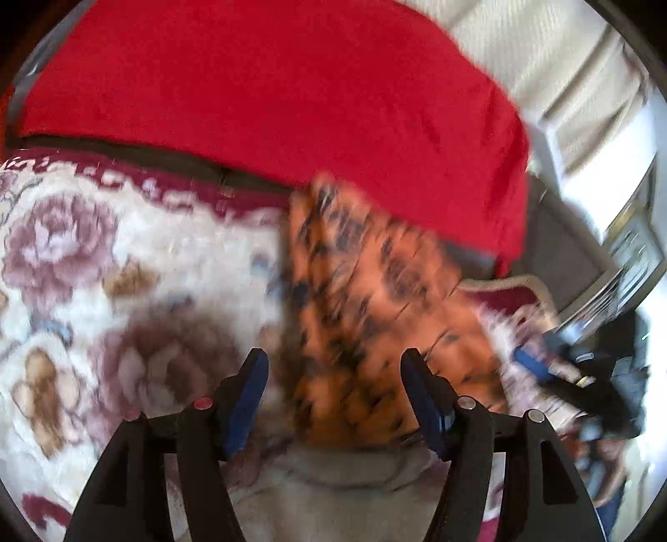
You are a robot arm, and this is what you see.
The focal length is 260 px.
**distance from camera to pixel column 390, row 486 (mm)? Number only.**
138

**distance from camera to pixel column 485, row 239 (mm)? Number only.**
501

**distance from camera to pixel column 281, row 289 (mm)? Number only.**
217

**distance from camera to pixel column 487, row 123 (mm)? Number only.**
414

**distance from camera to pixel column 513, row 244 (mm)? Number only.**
545

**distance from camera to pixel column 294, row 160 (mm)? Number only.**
328

